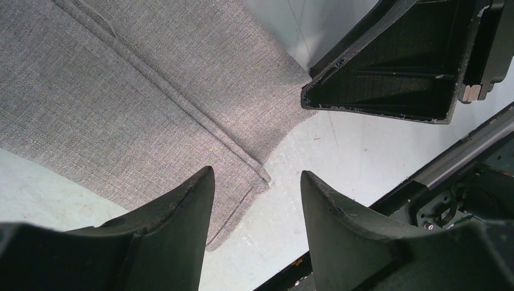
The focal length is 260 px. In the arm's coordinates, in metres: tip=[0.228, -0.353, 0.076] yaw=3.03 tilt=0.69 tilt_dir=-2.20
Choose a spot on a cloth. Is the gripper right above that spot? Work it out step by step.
Cloth: at (150, 86)
Spot straight below the gripper: (228, 150)
Gap right in the picture: about -0.051 m
Gap up in the picture: about 0.050 m
Picture right, in the arm's axes = (cos(yaw), sin(yaw)) = (cos(3.03), sin(3.03)) = (-0.994, 0.111)
Picture up, in the arm's axes = (-sin(yaw), cos(yaw)) = (-0.111, -0.994)
Move = gap right * picture right + gap up * picture up = -0.051 * (-0.994, 0.111) + 0.050 * (-0.111, -0.994) = (0.045, -0.055) m
Goal = tip + move = (0.228, -0.353) + (0.045, -0.055) = (0.273, -0.408) m
Length of the move = sqrt(0.045^2 + (-0.055)^2) = 0.071 m
Lined up (within 0.02 m)? 0.071 >= 0.02, so no
